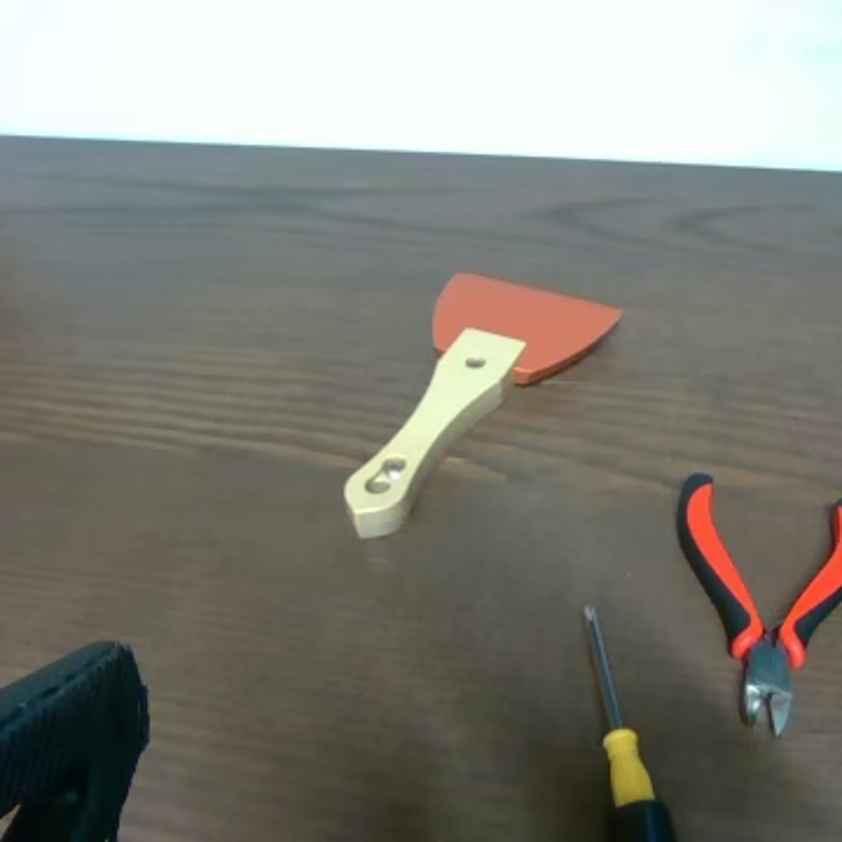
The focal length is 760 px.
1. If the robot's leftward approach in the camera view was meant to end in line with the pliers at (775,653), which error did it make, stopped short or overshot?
Overshot.
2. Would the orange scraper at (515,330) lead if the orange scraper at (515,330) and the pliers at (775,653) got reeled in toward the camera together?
No.
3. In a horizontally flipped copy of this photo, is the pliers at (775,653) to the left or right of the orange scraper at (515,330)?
Left.
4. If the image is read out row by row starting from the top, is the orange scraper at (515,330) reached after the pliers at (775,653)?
No.
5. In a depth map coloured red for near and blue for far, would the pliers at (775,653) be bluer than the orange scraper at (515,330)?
No.
